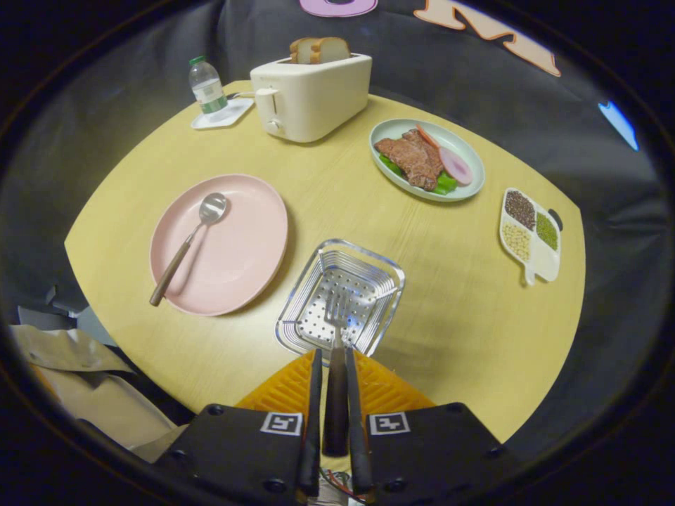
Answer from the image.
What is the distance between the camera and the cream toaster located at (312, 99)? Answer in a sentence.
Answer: From the viewpoint of this photo, the cream toaster located at (312, 99) is 25.4 cm away.
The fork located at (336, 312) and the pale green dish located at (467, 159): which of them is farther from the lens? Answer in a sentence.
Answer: Of the two, the fork located at (336, 312) and the pale green dish located at (467, 159), the farther is the pale green dish.
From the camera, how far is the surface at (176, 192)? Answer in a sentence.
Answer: The surface at (176, 192) has a depth from the camera of 32.4 cm.
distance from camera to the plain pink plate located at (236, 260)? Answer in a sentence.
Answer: Relative to the camera, the plain pink plate located at (236, 260) sits at a depth of 27.8 cm.
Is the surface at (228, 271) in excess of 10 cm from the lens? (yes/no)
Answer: Yes.
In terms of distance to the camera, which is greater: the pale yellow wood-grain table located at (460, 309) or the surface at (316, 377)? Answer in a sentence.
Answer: Of the pale yellow wood-grain table located at (460, 309) and the surface at (316, 377), the more distant from the viewpoint is the pale yellow wood-grain table located at (460, 309).
